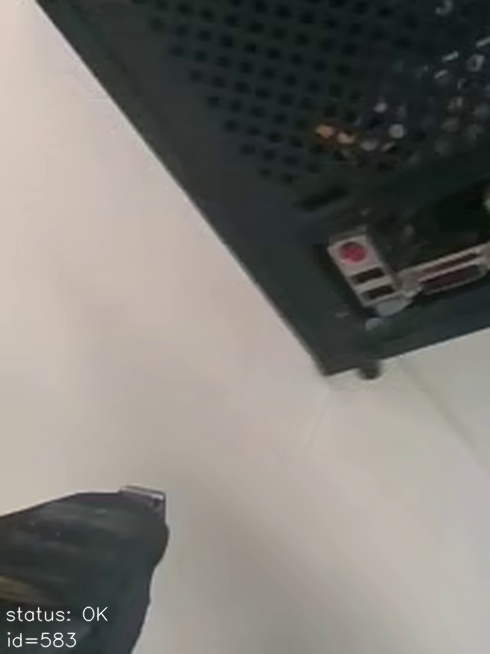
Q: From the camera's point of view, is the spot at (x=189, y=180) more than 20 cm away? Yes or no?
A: Yes.
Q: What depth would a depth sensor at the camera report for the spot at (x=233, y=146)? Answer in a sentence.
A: From the lens, the spot at (x=233, y=146) is about 29.5 cm away.
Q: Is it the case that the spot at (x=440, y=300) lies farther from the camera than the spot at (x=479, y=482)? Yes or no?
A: No.
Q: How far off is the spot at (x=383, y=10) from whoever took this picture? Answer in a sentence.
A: The depth of the spot at (x=383, y=10) is 25.8 cm.
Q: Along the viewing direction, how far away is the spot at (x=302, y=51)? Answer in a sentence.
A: The spot at (x=302, y=51) sits 26.8 cm from the camera.
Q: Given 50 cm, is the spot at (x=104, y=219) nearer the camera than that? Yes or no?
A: Yes.
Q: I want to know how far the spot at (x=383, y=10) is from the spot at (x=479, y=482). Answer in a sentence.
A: The spot at (x=479, y=482) lies at a distance from the spot at (x=383, y=10) of about 26.3 cm.
